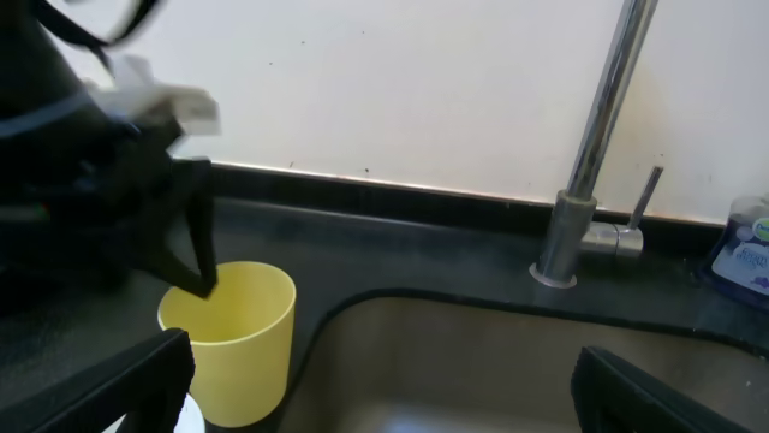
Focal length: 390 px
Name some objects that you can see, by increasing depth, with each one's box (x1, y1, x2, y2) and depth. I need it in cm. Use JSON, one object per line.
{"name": "yellow cup", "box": [159, 262, 296, 427], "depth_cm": 28.3}
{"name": "sink", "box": [279, 298, 769, 433], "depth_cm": 33.4}
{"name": "metal faucet", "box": [530, 0, 662, 289], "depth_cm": 38.1}
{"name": "dish soap bottle", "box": [702, 194, 769, 312], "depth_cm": 40.9}

